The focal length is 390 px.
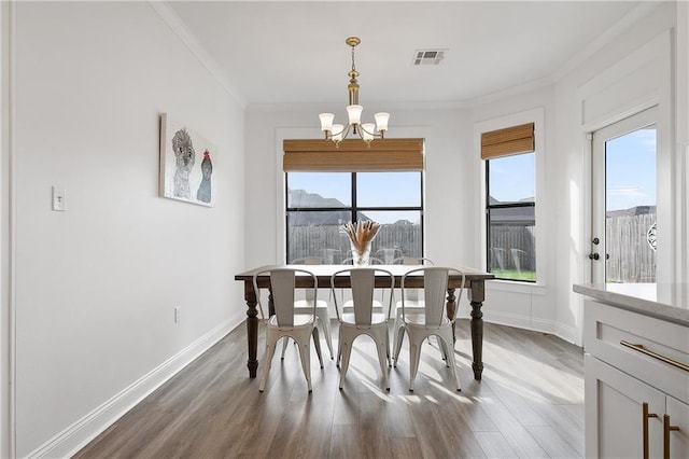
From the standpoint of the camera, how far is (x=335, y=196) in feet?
17.1

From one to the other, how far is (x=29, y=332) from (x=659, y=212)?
383 cm

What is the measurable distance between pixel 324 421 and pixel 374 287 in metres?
0.91

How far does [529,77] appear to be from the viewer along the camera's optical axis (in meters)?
4.21

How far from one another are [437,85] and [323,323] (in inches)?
116

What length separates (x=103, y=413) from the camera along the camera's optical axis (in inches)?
86.2

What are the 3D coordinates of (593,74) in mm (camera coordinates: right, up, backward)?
(2269, 1407, -3553)

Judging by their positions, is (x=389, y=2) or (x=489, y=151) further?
(x=489, y=151)

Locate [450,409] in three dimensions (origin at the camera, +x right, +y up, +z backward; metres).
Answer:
(0.65, -1.11, -2.39)

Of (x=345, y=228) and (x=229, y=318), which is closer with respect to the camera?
(x=345, y=228)

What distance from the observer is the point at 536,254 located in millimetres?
4359

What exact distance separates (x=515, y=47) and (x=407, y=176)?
6.67 feet

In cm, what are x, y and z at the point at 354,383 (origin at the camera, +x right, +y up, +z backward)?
(7, -111, -282)

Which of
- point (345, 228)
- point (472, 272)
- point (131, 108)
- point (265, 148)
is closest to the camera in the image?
point (131, 108)

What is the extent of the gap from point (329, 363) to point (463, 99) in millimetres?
3593

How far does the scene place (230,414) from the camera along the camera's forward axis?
93.1 inches

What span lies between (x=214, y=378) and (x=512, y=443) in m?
2.07

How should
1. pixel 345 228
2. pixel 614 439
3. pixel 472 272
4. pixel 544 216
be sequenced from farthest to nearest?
1. pixel 544 216
2. pixel 345 228
3. pixel 472 272
4. pixel 614 439

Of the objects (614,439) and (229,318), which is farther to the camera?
(229,318)

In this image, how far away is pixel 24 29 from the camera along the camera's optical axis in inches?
66.2

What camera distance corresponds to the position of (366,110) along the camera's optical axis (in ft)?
16.6

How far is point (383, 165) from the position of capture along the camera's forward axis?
505 cm

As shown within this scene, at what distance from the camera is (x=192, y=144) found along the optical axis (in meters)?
3.34
